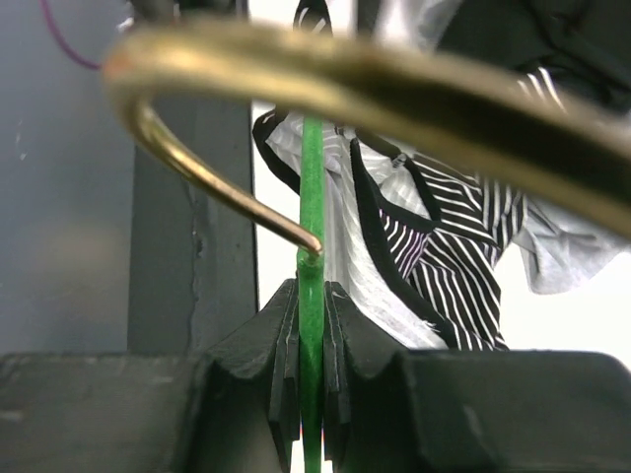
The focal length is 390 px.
<question>Is the gap between the camera and the point at (576, 258) smaller than 50 centimeters?</question>
<answer>yep</answer>
<question>Could you check if the point at (42, 80) is closer to the camera than 80 centimeters?</question>
<answer>yep</answer>
<question>How long would a straight line from the point at (90, 309) to the point at (453, 312) be in centimetres? Round it.</question>
<answer>Just about 36 centimeters.</answer>
<question>How far does the camera sit from the point at (423, 25) in centimetres? Round it.</question>
<answer>Roughly 40 centimeters.</answer>
<question>How far does the point at (452, 281) sit from the point at (576, 258) in centimetres? Round it.</question>
<answer>Looks like 13 centimeters.</answer>
<question>Depth reading at the point at (90, 309) in centimetres? Round it.</question>
<answer>Depth: 39 centimeters.</answer>
<question>How far does the camera sit from the point at (452, 281) in centimetres? Round it.</question>
<answer>Approximately 34 centimeters.</answer>
